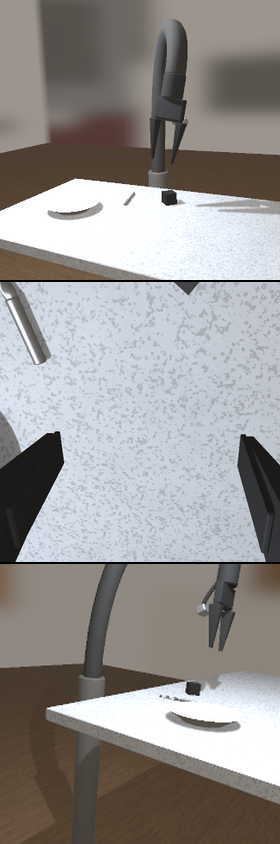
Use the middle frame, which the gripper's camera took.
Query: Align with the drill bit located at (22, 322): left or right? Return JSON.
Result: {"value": "left"}
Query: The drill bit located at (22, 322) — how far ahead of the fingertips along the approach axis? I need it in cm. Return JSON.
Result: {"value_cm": 16.2}
